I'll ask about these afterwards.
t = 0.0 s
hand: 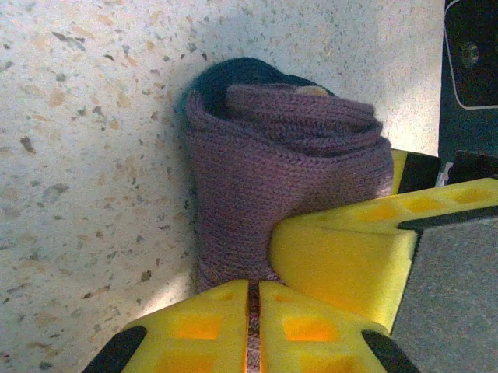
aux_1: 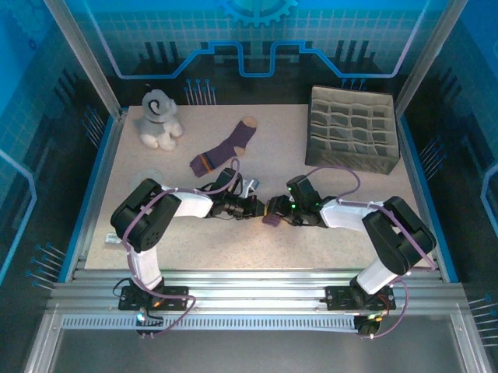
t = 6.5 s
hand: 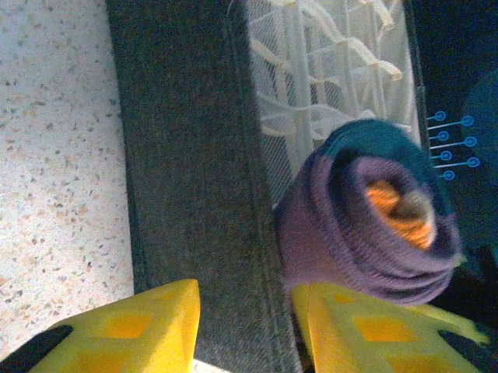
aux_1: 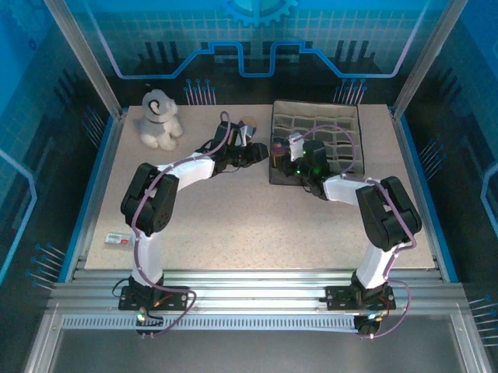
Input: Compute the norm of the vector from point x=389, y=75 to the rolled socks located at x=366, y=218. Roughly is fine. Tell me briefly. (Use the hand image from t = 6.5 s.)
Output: Best guess: 30 centimeters.
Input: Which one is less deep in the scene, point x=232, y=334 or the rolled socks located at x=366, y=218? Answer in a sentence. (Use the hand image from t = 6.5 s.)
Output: I'd say the rolled socks located at x=366, y=218.
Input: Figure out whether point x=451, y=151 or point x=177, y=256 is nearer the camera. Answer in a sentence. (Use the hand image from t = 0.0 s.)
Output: Point x=177, y=256 sits closer.
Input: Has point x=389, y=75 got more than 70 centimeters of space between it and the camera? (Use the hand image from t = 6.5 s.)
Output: no
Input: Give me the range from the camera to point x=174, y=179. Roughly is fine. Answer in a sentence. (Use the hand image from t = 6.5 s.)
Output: The camera is 14 centimeters from point x=174, y=179.
